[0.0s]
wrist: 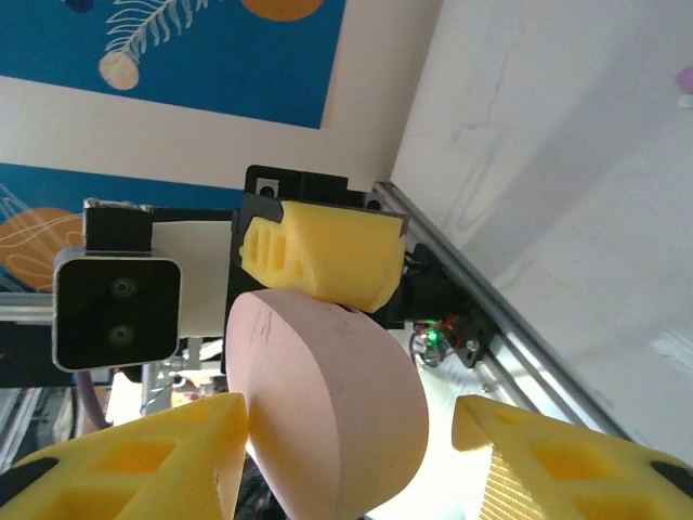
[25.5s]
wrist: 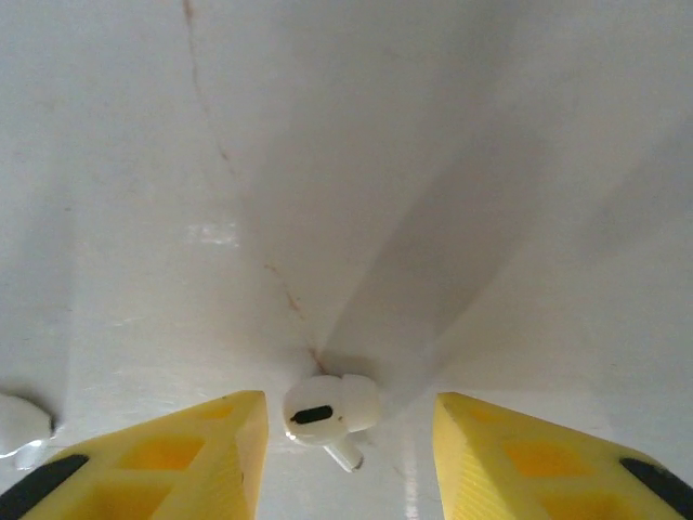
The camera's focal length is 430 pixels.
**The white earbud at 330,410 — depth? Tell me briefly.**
Depth: 88 millimetres.

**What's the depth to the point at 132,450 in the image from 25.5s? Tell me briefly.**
Close to 66 millimetres.

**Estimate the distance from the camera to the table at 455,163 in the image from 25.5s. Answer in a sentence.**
The table at 455,163 in the image from 25.5s sits about 72 millimetres away.

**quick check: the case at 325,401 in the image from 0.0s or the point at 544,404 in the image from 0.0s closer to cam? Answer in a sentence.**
It's the case at 325,401 in the image from 0.0s.

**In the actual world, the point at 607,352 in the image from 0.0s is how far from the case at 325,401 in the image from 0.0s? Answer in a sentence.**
My estimate is 356 millimetres.

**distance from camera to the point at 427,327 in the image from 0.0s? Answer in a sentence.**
It's 577 millimetres away.

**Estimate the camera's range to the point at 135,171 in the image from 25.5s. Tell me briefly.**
Close to 81 millimetres.

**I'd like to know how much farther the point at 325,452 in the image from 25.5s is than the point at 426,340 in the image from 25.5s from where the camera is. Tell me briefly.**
Something like 26 millimetres.

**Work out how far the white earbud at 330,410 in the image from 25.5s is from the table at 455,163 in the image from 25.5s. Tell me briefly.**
Just about 55 millimetres.

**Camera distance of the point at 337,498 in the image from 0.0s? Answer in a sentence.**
It's about 74 millimetres away.

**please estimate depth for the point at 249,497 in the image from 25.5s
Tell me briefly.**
80 millimetres, roughly.

